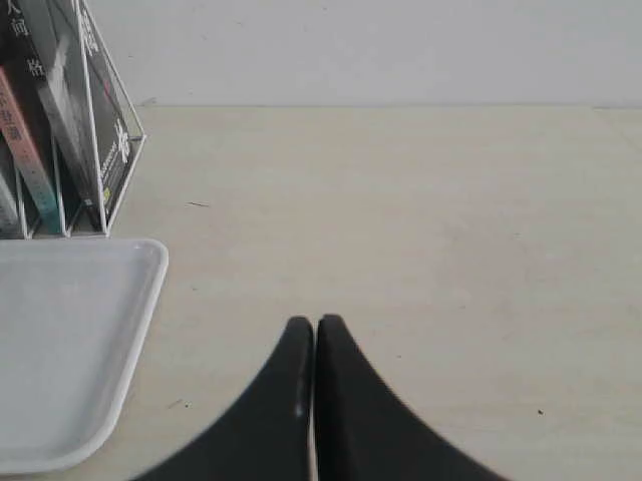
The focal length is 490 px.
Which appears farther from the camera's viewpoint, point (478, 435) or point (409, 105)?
point (409, 105)

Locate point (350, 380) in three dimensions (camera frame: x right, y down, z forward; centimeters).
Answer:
(0.5, 2.8, 8.7)

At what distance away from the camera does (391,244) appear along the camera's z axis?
431 millimetres

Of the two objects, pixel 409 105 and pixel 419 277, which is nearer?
pixel 419 277

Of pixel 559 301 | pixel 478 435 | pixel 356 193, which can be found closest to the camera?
pixel 478 435

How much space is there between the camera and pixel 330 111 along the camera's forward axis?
25.92 inches

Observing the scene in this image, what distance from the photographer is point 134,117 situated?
2.055 feet

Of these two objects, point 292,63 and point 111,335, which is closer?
point 111,335

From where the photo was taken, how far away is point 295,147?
0.574 metres

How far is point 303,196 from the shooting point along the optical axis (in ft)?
1.611

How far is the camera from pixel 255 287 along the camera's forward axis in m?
0.386

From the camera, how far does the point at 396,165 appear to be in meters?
0.541

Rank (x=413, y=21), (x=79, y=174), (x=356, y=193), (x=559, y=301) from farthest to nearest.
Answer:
1. (x=413, y=21)
2. (x=356, y=193)
3. (x=79, y=174)
4. (x=559, y=301)

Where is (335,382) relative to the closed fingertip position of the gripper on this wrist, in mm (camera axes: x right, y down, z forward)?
(3, -4, -34)

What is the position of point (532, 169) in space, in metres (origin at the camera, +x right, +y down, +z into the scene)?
(0.228, -0.054, 0.534)

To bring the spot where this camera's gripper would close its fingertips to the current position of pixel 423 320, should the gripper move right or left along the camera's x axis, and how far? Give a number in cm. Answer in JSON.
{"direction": "right", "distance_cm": 7.6}

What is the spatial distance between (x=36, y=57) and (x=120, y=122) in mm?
171

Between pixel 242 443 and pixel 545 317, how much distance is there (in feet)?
1.138

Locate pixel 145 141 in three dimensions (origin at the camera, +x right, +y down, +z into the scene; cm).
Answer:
(-20.4, -9.2, 58.4)

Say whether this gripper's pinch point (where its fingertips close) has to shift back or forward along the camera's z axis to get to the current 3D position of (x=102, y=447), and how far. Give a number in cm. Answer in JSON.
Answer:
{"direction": "forward", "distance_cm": 16.0}

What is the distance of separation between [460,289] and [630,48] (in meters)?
0.462

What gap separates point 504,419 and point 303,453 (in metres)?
0.272

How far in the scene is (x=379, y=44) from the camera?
62.5 centimetres

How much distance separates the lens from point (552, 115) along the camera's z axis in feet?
2.132

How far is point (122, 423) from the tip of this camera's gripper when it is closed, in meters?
0.224

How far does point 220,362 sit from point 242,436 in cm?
27.4

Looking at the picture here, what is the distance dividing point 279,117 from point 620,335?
0.448 metres
